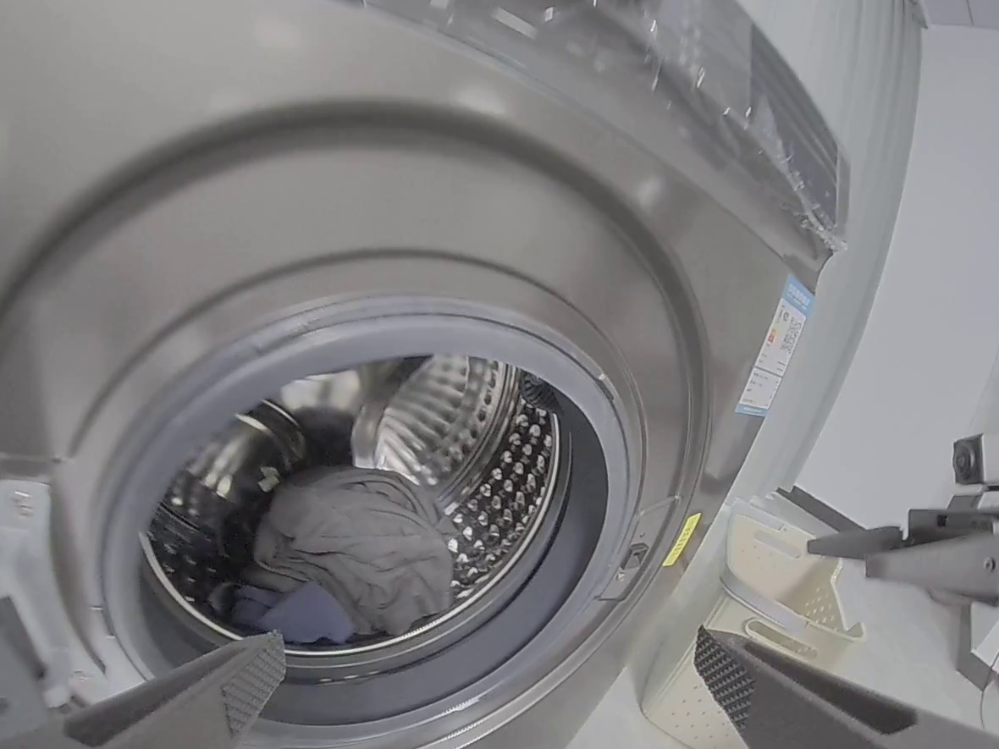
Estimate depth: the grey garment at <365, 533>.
36.0 cm
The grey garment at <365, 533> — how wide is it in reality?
17.4 cm
